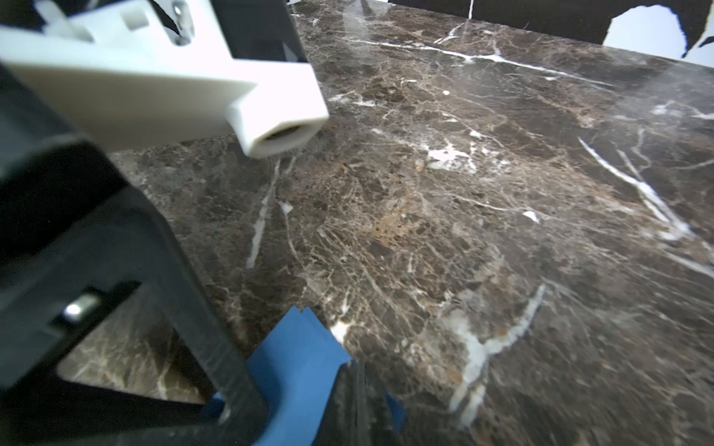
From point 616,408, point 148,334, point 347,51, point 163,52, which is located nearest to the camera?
point 163,52

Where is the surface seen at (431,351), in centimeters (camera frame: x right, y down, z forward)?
(3.3, 4.8, 10.5)

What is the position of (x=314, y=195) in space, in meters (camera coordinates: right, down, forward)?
(-0.025, -0.020, 0.161)

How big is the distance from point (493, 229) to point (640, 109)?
0.571ft

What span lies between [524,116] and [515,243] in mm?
121

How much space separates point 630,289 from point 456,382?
0.307 ft

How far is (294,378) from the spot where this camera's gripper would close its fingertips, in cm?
2.6

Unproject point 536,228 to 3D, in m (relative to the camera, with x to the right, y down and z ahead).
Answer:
(0.099, 0.000, 0.136)

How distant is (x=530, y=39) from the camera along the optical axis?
27.6 cm

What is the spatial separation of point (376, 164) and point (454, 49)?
0.199 m

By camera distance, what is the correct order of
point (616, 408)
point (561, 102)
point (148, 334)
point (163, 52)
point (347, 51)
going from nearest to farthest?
point (163, 52) < point (616, 408) < point (148, 334) < point (561, 102) < point (347, 51)

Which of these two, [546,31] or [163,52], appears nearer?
[163,52]

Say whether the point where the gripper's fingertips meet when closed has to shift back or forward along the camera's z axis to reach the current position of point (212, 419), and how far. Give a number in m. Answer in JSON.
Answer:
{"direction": "back", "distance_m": 0.018}

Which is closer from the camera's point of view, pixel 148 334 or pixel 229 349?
pixel 229 349

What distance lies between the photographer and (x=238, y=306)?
4.77 inches

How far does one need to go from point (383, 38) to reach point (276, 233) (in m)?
0.283

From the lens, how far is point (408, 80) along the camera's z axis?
24.0 centimetres

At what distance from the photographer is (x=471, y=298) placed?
0.117m

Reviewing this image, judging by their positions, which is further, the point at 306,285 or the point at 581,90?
the point at 581,90

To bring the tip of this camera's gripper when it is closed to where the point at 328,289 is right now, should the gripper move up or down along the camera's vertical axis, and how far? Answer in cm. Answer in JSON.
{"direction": "up", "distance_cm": 2.3}

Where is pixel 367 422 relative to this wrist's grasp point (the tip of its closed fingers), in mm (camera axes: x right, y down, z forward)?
(3, -5, -32)

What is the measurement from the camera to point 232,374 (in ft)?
0.256

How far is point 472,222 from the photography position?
0.462 ft

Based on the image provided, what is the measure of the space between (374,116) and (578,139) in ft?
0.484

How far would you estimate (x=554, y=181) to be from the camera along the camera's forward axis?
0.154 meters

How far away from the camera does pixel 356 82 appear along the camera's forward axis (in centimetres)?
24.4

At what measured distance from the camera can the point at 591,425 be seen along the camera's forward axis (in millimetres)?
88
